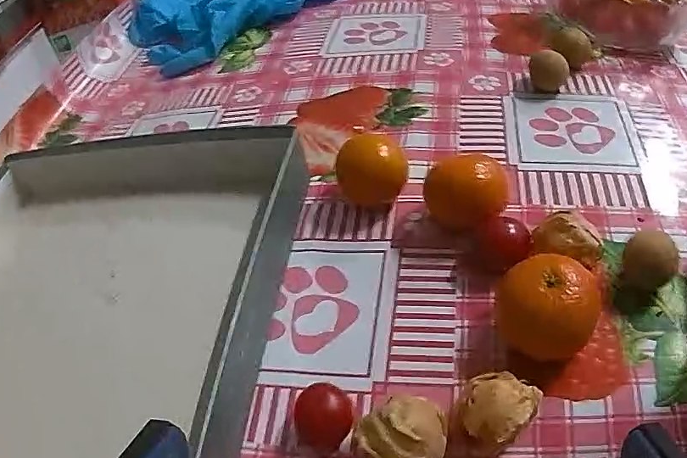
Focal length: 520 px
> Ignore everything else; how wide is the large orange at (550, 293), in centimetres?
About 3.7 centimetres.
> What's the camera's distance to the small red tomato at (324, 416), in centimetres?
About 17.1 centimetres.
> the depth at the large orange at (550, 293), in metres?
About 0.173 metres.
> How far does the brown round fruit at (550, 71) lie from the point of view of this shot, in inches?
About 11.2 inches.
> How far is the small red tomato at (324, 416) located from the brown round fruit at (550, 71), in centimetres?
About 23.3 centimetres.
